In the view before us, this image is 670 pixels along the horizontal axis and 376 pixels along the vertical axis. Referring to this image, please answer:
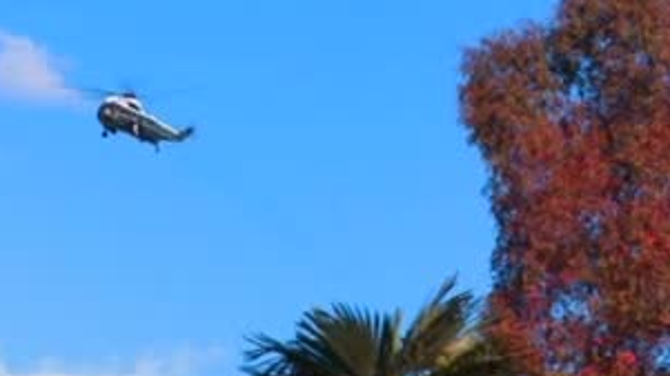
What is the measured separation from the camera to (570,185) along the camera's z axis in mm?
23811

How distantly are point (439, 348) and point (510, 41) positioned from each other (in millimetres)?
8087

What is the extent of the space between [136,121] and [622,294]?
2049 centimetres

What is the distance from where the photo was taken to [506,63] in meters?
26.2

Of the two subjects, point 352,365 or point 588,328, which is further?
point 588,328

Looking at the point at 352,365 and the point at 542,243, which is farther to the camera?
the point at 542,243

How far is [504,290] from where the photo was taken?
80.0 feet

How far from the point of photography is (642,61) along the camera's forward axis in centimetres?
2565

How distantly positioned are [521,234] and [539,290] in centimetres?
92

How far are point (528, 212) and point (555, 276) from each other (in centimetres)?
103

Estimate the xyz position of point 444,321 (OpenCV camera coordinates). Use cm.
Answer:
(131, 161, 2007)

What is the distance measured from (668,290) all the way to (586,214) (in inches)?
60.8

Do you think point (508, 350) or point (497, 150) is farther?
point (497, 150)

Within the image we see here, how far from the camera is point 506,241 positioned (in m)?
24.7

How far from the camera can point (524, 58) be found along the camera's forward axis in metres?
26.2

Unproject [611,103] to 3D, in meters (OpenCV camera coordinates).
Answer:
(4.27, -1.32, 25.76)

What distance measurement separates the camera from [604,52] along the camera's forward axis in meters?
26.2

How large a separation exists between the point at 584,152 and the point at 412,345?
597cm

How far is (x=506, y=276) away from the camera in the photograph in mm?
24561

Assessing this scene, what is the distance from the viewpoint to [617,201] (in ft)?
79.0

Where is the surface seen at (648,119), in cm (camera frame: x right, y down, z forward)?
(466, -103, 2475)
